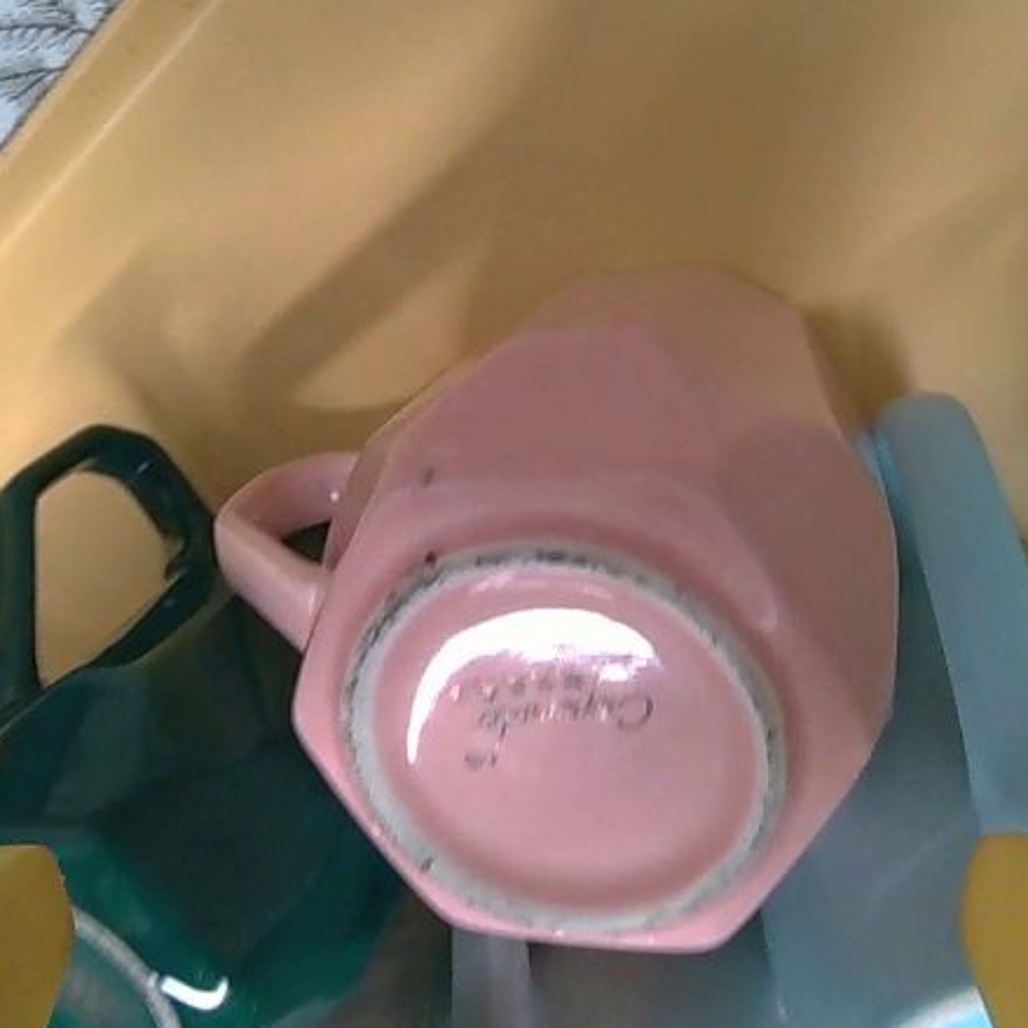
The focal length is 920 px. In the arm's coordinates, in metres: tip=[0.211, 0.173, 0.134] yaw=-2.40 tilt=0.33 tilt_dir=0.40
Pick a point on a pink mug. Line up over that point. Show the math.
Pink mug: at (593, 652)
Going straight down, the gripper lands at: (533, 841)
Gap right in the picture ≈ 0.006 m
Gap up in the picture ≈ 0.024 m
Picture right, in the arm's axes = (cos(yaw), sin(yaw)) = (cos(-2.40), sin(-2.40)) = (-0.737, -0.675)
Picture up, in the arm's axes = (-sin(yaw), cos(yaw)) = (0.675, -0.737)
Move = gap right · picture right + gap up · picture up = 0.006 · (-0.737, -0.675) + 0.024 · (0.675, -0.737) = (0.012, -0.022) m
Goal = tip + move = (0.211, 0.173) + (0.012, -0.022) = (0.223, 0.151) m
Length of the move = √(0.012² + (-0.022)²) = 0.025 m
Lined up already (within 0.02 m)? 0.025 ≥ 0.02, so no
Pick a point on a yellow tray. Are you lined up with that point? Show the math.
Yellow tray: at (453, 160)
Going straight down, the gripper lands at: (533, 841)
Gap right in the picture ≈ -0.046 m
Gap up in the picture ≈ 0.076 m
Picture right, in the arm's axes = (cos(yaw), sin(yaw)) = (cos(-2.40), sin(-2.40)) = (-0.737, -0.675)
Picture up, in the arm's axes = (-sin(yaw), cos(yaw)) = (0.675, -0.737)
Move = gap right · picture right + gap up · picture up = -0.046 · (-0.737, -0.675) + 0.076 · (0.675, -0.737) = (0.085, -0.025) m
Goal = tip + move = (0.211, 0.173) + (0.085, -0.025) = (0.296, 0.148) m
Length of the move = √(0.085² + (-0.025)²) = 0.089 m
Lined up (within 0.02 m)? 0.089 ≥ 0.02, so no
